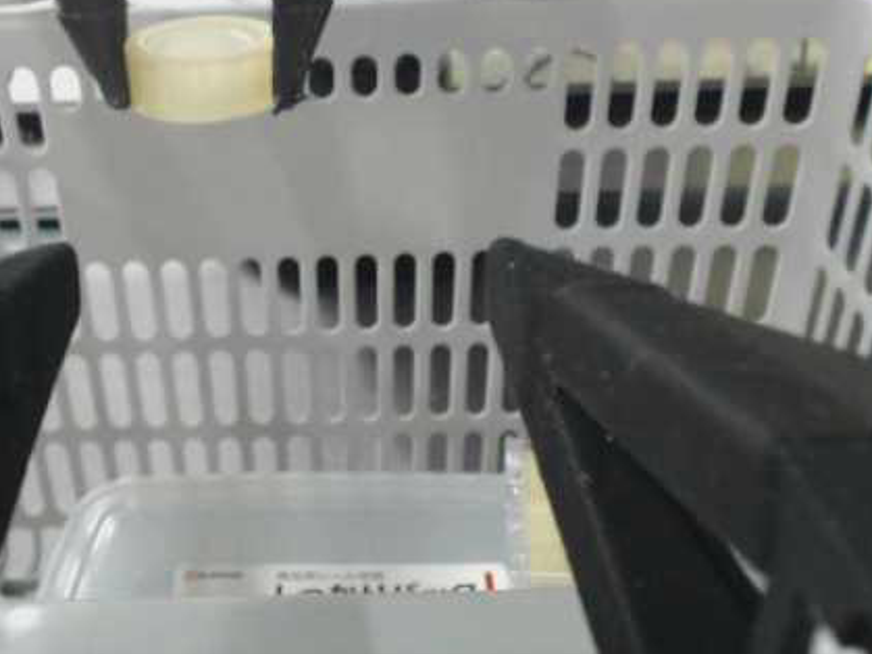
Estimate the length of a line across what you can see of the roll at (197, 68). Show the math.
True size: about 2.9 cm
Opposite edges: (130, 68), (269, 68)
Size in pixels = 269 - 130 = 139 px
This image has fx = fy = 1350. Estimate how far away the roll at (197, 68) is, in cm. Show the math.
Distance from the camera = focal length * true size / size in pixels = 1350 * 2.9 / 139 = 28.2 cm
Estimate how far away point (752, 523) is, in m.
0.085
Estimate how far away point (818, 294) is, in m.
0.383
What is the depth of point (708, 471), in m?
0.091
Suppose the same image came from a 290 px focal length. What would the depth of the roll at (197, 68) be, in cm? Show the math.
Distance from the camera = focal length * true size / size in pixels = 290 * 2.9 / 139 = 6.1 cm
